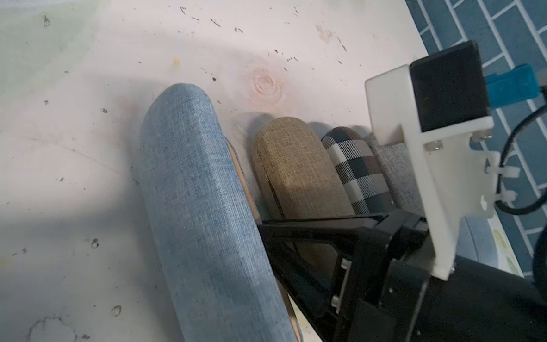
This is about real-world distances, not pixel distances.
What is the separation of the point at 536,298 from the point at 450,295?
33 millimetres

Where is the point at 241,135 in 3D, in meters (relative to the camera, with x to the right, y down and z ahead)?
(-0.027, -0.026, 0.253)

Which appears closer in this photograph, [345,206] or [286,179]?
[286,179]

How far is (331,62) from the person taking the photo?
0.383m

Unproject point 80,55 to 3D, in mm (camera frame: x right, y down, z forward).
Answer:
(-124, -68, 192)

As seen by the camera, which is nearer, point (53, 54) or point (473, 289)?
point (473, 289)

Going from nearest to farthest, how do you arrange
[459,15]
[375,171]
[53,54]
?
[53,54], [375,171], [459,15]

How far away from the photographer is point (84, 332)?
0.144 metres

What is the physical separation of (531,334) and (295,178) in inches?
5.56

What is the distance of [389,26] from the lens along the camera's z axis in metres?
0.542

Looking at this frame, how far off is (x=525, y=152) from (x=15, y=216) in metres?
0.697

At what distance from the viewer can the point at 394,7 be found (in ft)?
1.915

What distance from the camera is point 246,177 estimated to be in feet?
0.789

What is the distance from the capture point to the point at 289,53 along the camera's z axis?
0.335 meters

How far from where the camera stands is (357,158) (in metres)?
0.272

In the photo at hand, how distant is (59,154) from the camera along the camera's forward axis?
16.4cm

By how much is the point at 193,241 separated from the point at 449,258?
111mm

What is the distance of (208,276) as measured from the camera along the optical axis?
12.9cm

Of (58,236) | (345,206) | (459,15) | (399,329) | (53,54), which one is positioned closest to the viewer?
(399,329)

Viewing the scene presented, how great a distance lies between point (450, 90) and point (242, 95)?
175 mm

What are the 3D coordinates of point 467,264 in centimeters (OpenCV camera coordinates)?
(9.0, 4.1, 15.0)

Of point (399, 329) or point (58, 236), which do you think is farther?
point (58, 236)

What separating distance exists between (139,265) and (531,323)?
0.601 feet
